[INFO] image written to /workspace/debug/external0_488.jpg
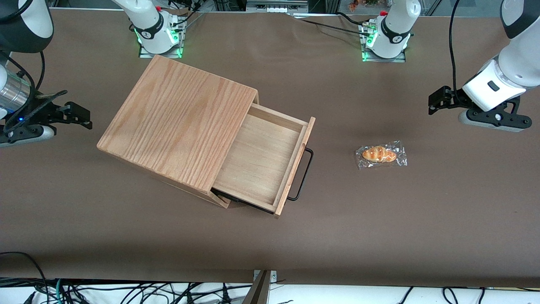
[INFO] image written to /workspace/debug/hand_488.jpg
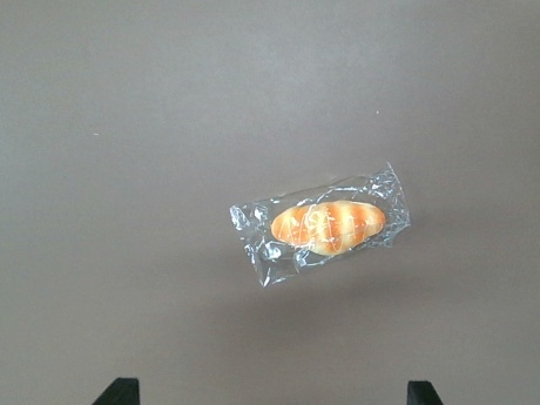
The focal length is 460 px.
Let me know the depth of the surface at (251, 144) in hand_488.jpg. 54.3 centimetres.
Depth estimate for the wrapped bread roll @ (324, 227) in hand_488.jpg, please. 51.3 centimetres.
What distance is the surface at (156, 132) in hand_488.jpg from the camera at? 54.9 centimetres.
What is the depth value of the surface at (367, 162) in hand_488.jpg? 53.5 centimetres.
